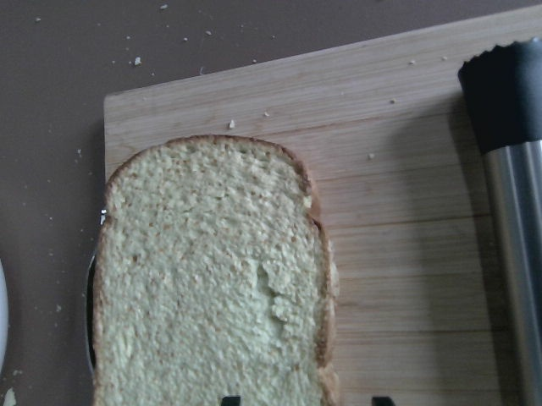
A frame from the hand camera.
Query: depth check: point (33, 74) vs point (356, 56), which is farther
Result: point (33, 74)
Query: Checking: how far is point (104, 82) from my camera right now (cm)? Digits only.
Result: 24.0
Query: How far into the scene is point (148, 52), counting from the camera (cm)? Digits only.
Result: 23.4
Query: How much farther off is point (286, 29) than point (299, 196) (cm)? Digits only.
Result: 4.8
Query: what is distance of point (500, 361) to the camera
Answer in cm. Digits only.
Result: 15.1
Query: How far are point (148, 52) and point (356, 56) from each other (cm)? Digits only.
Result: 12.6
